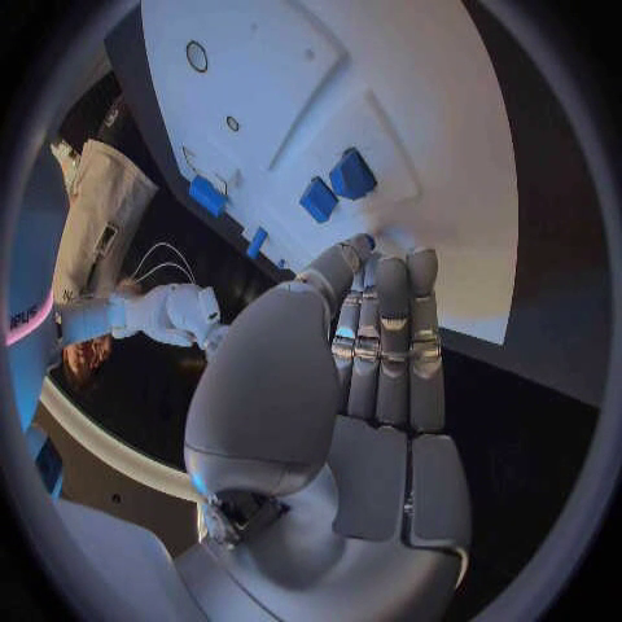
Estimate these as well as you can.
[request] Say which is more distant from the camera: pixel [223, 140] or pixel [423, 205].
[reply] pixel [223, 140]
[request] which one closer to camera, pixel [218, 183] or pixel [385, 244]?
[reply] pixel [385, 244]
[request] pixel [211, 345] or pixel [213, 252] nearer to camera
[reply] pixel [211, 345]
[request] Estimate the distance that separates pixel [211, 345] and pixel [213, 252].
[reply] 45.9 cm
